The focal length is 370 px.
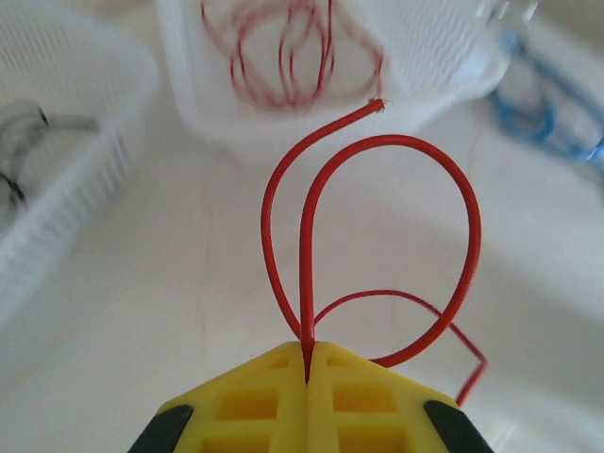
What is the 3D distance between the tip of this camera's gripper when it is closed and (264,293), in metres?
0.230

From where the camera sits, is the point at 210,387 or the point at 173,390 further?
the point at 173,390

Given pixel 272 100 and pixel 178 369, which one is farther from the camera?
pixel 272 100

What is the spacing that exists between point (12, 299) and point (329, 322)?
0.245m

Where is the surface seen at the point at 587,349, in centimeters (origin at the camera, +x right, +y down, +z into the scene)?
(24.5, 10.6, 31.6)

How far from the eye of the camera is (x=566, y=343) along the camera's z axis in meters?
0.317

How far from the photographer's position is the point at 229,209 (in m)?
0.347

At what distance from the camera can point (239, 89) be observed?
1.293 ft

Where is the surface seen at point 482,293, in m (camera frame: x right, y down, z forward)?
(0.161, 0.061, 0.330)

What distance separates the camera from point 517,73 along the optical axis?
17.14 inches

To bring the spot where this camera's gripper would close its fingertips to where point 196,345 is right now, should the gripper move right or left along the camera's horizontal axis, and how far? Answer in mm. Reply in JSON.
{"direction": "left", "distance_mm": 87}

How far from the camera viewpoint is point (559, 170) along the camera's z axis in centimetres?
38.6

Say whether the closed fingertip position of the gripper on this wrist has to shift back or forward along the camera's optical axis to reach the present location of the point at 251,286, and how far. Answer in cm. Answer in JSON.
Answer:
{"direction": "forward", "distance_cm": 22.7}

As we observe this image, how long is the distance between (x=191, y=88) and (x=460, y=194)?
26.7 centimetres

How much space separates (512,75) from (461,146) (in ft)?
0.431

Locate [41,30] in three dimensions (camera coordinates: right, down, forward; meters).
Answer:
(-0.220, -0.165, 0.311)

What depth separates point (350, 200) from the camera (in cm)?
35.8

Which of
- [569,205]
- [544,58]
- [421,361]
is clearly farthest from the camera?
[544,58]

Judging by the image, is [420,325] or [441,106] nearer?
[441,106]

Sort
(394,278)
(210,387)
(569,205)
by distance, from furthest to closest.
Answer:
(569,205)
(394,278)
(210,387)

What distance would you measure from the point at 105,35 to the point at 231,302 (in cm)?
23.5

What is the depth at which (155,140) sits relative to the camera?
372 millimetres

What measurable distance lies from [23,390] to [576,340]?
453 mm

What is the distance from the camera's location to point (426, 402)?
0.063 m

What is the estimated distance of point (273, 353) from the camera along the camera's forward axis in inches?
3.32

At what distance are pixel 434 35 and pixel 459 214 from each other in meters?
0.175

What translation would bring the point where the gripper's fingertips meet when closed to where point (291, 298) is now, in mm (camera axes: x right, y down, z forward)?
(-11, 27, 225)
